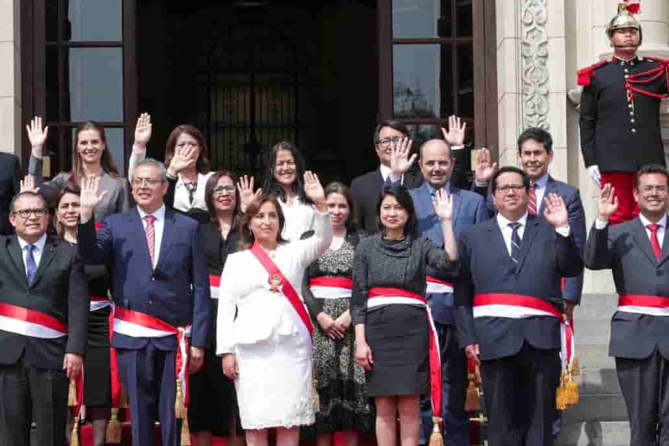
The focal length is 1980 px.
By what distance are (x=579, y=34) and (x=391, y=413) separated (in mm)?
4766

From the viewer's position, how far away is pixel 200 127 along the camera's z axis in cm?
2200

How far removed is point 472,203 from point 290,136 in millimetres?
11472

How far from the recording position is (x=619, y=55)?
12346mm

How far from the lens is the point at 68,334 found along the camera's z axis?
9785mm

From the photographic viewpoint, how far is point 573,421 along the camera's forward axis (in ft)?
35.2

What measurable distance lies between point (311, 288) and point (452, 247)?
918mm

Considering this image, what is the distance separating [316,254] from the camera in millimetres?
10042

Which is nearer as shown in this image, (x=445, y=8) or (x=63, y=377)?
(x=63, y=377)

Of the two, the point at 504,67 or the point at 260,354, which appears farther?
the point at 504,67

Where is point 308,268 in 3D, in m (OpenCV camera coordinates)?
(-0.13, 0.24, 10.41)

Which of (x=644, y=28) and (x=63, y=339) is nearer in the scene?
(x=63, y=339)

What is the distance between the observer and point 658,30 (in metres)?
13.4

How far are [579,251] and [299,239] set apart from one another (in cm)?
145

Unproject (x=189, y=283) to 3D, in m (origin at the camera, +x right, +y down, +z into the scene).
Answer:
(-0.74, 0.31, 10.05)

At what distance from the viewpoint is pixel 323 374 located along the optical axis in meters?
10.4

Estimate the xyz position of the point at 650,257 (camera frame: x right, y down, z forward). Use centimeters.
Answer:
(159, 17, 1005)

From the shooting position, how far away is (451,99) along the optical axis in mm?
14191

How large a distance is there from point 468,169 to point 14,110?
320cm

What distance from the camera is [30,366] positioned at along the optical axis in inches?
384

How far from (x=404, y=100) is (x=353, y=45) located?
22.4 feet
